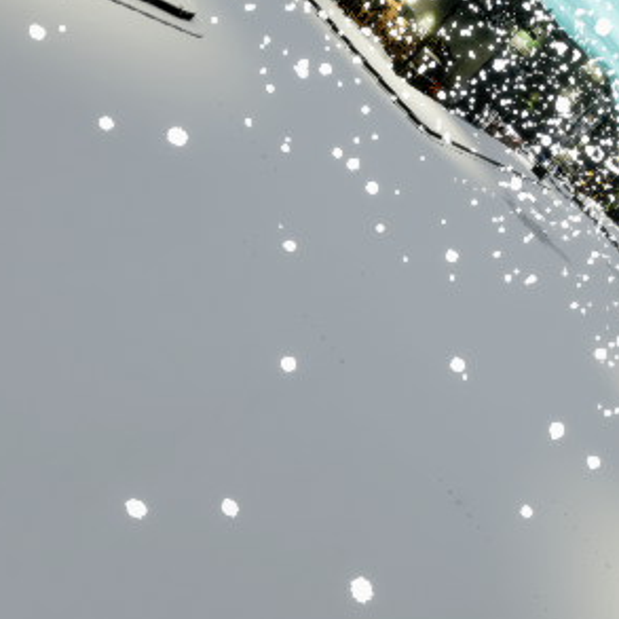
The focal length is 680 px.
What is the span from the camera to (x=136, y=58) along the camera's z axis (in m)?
12.1

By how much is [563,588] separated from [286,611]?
214 inches

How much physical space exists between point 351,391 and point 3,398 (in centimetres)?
461

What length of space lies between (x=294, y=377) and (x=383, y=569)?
101 inches

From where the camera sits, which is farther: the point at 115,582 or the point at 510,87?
the point at 510,87

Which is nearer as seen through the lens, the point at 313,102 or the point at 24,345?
the point at 24,345

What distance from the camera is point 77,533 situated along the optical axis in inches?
195

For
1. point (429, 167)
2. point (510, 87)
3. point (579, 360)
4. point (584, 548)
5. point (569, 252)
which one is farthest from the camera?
point (510, 87)

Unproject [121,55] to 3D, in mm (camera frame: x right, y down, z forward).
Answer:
(-2921, -4050, 11754)

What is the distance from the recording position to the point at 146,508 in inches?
216

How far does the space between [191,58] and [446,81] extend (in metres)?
30.5

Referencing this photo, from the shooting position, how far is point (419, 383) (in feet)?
35.3

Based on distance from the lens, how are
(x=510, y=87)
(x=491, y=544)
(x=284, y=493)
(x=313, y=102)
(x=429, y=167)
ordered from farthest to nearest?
(x=510, y=87) → (x=429, y=167) → (x=313, y=102) → (x=491, y=544) → (x=284, y=493)

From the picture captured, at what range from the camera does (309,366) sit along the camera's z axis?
28.8 feet

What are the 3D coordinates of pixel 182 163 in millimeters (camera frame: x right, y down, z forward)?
(-1773, -2105, 10450)

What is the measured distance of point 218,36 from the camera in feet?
55.0

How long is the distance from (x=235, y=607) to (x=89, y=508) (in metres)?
1.35

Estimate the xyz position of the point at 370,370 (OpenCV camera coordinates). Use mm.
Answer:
(938, 915, 9860)

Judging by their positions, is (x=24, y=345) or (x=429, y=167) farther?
(x=429, y=167)

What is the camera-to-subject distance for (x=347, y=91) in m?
23.7

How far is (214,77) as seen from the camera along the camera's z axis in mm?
14401

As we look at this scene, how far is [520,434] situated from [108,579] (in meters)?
9.24

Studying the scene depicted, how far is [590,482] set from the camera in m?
13.2
